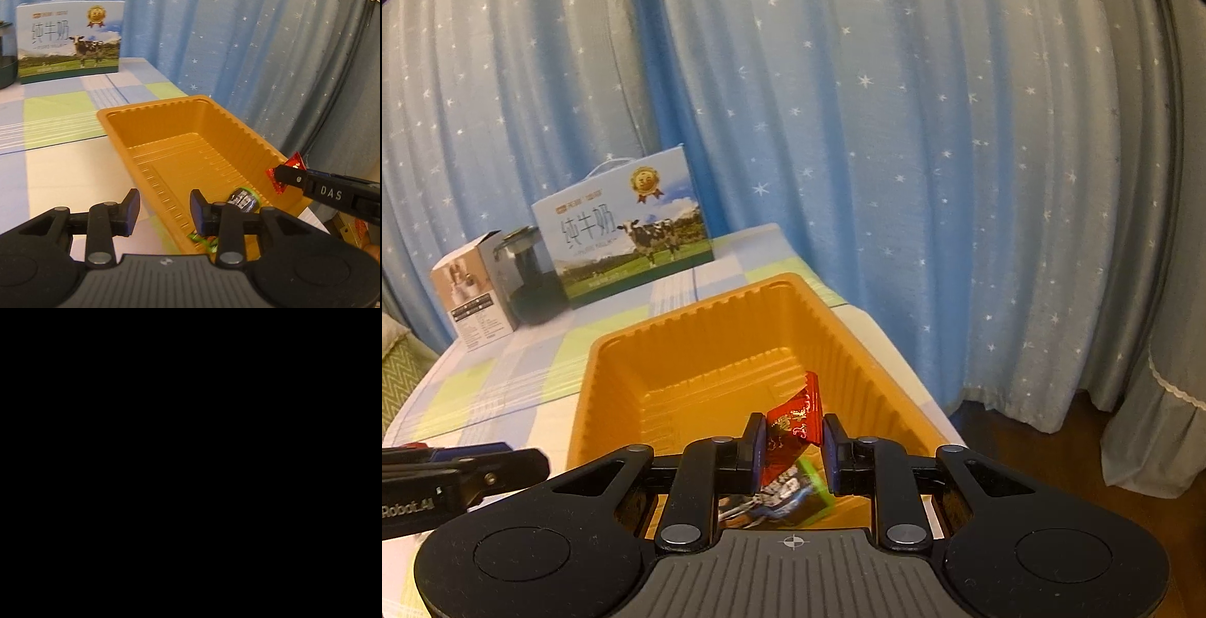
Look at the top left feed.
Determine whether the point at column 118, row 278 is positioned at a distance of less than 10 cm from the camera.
Yes.
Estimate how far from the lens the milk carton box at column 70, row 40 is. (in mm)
The depth is 435 mm.
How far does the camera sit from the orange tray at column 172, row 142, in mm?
Roughly 390 mm from the viewpoint.
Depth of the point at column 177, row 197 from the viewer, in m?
The camera is 0.303 m from the point at column 177, row 197.
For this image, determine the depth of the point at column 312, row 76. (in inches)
The point at column 312, row 76 sits about 35.6 in away.
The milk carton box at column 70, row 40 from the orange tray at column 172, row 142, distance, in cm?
roughly 36.1 cm
